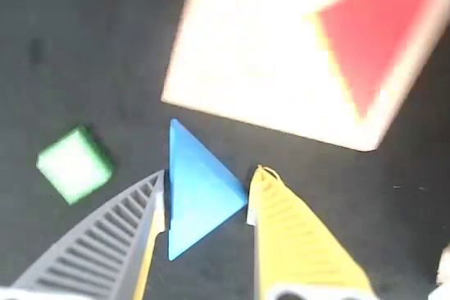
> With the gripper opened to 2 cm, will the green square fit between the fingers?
no
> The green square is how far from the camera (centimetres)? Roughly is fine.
23
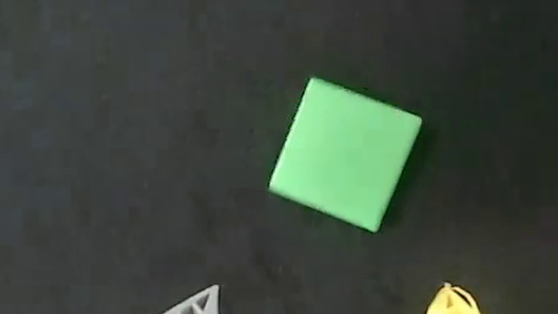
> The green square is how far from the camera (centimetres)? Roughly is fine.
16
